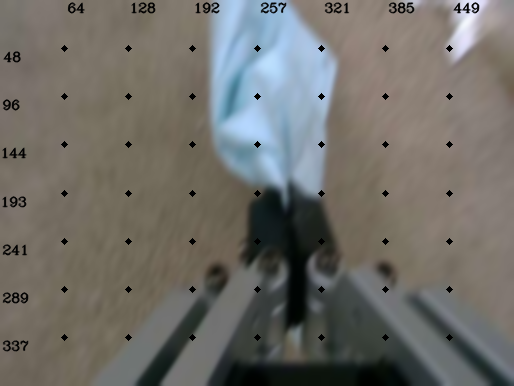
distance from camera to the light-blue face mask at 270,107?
About 0.122 meters.

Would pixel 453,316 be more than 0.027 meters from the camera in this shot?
Yes.

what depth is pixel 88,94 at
About 0.164 meters.

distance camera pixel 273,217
About 0.114 meters.

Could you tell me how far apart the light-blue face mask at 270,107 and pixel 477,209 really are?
About 0.140 meters.

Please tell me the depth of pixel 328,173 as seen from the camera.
About 0.161 meters.

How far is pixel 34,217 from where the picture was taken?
About 0.148 meters.

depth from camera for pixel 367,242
About 0.154 meters.

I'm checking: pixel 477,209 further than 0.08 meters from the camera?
Yes.

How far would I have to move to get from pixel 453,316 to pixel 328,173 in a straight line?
About 0.101 meters.

